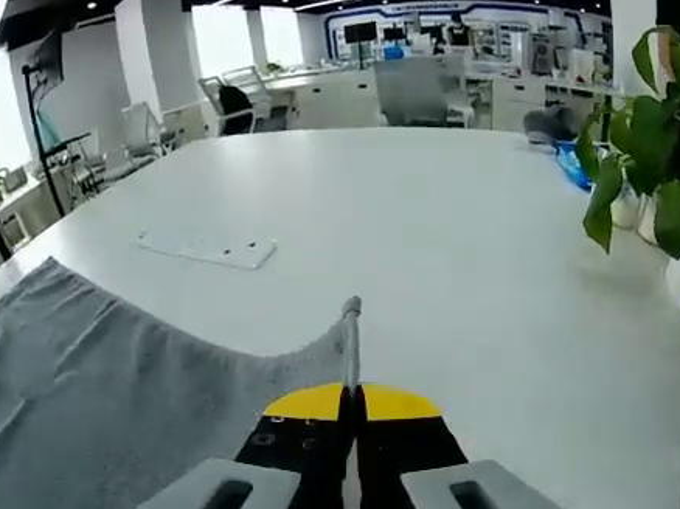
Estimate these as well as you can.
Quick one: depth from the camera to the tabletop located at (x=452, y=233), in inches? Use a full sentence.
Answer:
The tabletop located at (x=452, y=233) lies at roughly 15 in from the camera.
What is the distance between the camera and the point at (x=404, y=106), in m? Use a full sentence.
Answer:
The z-distance from the camera to the point at (x=404, y=106) is 2.01 m.
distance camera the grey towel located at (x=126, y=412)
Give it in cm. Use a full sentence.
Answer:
From the lens, the grey towel located at (x=126, y=412) is about 21 cm away.
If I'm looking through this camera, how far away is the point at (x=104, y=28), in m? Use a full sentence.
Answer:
The point at (x=104, y=28) appears at a camera distance of 3.06 m.
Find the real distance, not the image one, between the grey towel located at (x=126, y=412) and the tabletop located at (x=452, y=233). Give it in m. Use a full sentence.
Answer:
The actual distance between the grey towel located at (x=126, y=412) and the tabletop located at (x=452, y=233) is close to 0.39 m.
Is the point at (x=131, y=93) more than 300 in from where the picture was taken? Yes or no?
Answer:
no
